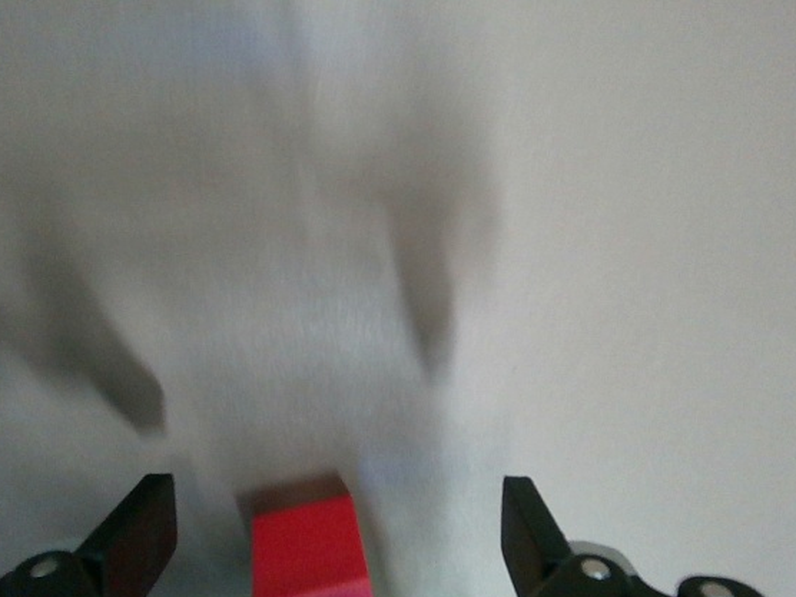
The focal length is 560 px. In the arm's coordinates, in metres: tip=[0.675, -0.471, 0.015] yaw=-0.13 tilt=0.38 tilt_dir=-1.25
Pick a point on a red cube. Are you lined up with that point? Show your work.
Red cube: at (309, 573)
Going straight down, the gripper lands at: (332, 464)
Error right in the image ≈ -0.011 m
Error up in the image ≈ -0.010 m
Image right, in the arm's axes = (cos(yaw), sin(yaw)) = (cos(-0.13), sin(-0.13)) = (0.992, -0.130)
Image up, in the arm's axes = (-sin(yaw), cos(yaw)) = (0.130, 0.992)
Move = error right * image right + error up * image up = -0.011 * (0.992, -0.130) + (-0.010) * (0.130, 0.992) = (-0.012, -0.008) m
Target = tip + move = (0.675, -0.471) + (-0.012, -0.008) = (0.663, -0.479) m
Length of the move = sqrt((-0.012)^2 + (-0.008)^2) = 0.014 m
Lined up (within 0.02 m)? 0.014 < 0.02, so yes
